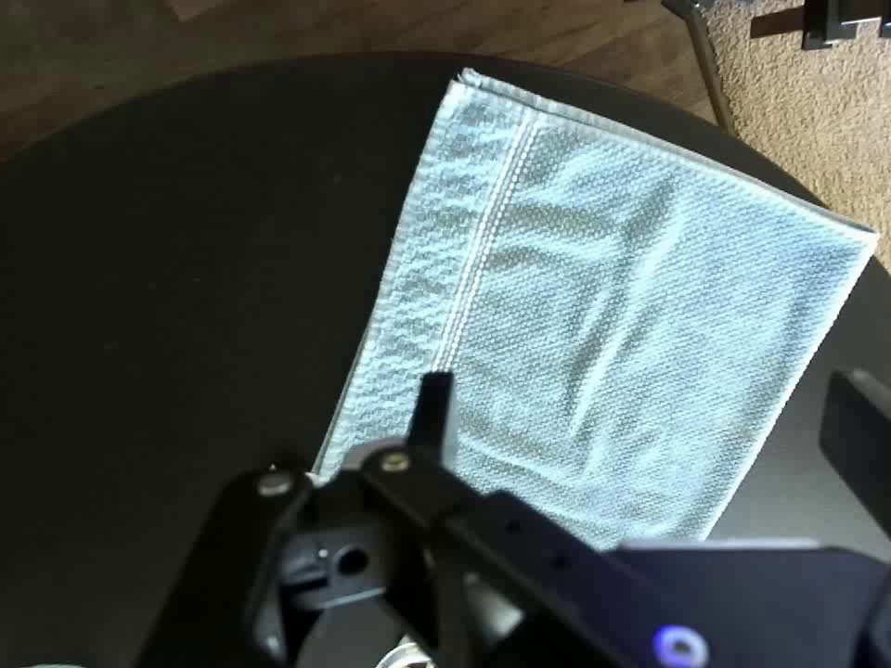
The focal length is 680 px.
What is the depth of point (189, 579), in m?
0.088
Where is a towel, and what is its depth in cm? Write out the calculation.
Pixel: (617, 281)
Opposite edges: (384, 271), (778, 412)
Size in the image = √((778 - 384)² + (412 - 271)²) = 418 px
Physical size ≈ 33.9 cm
Depth = focal length × physical size / size in the image = 680 × 33.9 / 418 = 55.1 cm
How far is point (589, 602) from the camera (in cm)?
7.6
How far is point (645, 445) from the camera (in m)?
0.566
